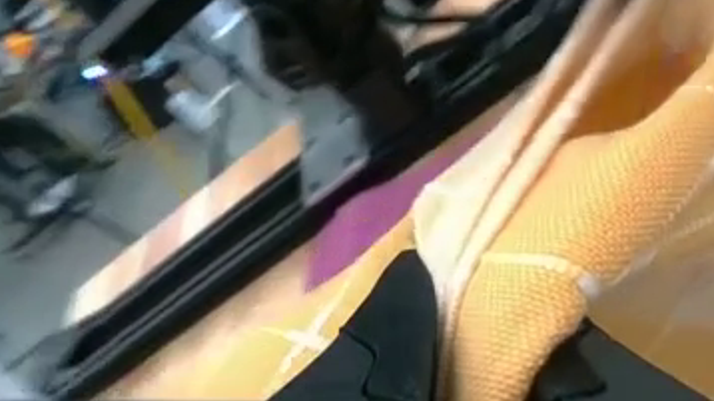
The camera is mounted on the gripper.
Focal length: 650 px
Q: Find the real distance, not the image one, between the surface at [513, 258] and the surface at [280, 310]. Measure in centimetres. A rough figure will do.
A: 35cm
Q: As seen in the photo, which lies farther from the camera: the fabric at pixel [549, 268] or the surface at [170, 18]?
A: The surface at [170, 18]
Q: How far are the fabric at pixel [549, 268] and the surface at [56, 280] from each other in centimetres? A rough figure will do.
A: 338cm
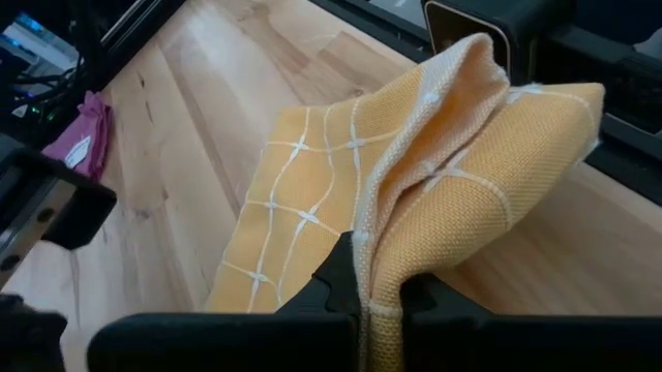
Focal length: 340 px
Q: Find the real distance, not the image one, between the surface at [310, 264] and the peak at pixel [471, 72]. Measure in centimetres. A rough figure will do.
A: 9cm
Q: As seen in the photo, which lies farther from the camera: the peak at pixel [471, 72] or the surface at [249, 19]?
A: The surface at [249, 19]
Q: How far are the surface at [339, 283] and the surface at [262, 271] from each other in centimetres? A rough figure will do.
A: 9cm
